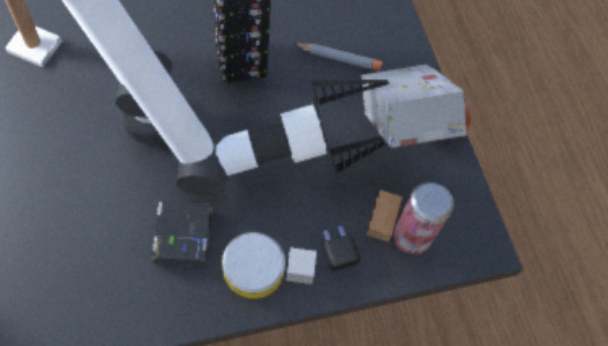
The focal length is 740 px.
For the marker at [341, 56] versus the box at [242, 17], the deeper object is the marker.
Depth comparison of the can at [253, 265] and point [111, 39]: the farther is the can at [253, 265].
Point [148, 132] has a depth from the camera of 1078 mm.
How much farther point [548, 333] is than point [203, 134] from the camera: 741 mm.
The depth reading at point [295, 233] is 1066 mm.
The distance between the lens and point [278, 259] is 1011 mm.
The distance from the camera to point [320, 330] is 1688 mm.
